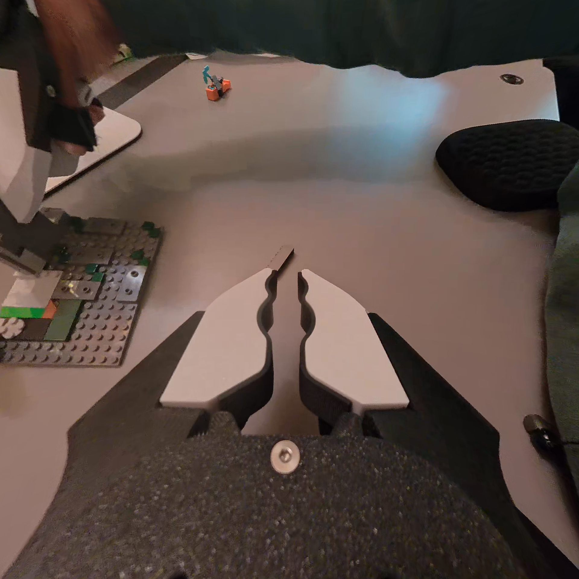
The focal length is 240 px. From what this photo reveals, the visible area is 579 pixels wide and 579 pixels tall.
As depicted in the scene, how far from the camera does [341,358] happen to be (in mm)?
76

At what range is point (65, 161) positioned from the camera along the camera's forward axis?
192 millimetres

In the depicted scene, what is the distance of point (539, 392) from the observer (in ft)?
0.56

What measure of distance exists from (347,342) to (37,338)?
0.23 metres

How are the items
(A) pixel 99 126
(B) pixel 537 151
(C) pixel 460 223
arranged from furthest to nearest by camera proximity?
1. (A) pixel 99 126
2. (B) pixel 537 151
3. (C) pixel 460 223

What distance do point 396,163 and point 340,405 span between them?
1.008ft

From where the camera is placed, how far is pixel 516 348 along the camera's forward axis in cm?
18.6

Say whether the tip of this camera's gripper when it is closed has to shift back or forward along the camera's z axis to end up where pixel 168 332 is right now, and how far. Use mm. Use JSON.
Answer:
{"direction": "forward", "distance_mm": 44}

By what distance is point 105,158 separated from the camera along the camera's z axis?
11.14 inches

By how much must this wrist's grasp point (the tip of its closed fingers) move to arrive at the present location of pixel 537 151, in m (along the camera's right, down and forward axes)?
(0.276, -0.144, 0.126)

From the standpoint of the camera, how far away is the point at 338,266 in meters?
0.22

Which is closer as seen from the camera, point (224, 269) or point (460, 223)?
point (224, 269)

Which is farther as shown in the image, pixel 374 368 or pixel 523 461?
pixel 523 461

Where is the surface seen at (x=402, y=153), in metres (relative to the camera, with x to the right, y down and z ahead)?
(0.138, -0.167, 0.297)

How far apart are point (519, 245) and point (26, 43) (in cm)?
39.8

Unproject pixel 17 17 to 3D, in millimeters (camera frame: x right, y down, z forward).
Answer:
(-154, -154, 138)

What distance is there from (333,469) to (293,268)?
0.583ft

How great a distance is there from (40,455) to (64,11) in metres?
0.29

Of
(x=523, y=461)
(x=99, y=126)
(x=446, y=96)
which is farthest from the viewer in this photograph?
(x=446, y=96)

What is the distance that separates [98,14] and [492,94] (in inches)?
19.38

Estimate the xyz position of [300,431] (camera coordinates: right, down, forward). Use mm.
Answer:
(7, 92, 158)

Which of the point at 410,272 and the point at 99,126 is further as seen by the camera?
the point at 99,126

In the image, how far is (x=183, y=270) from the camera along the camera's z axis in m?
0.21

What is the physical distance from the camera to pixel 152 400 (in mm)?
63

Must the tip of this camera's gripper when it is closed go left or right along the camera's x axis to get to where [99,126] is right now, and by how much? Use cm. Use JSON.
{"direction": "left", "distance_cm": 23.9}

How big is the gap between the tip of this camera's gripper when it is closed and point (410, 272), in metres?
0.13

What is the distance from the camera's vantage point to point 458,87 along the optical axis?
0.38 metres
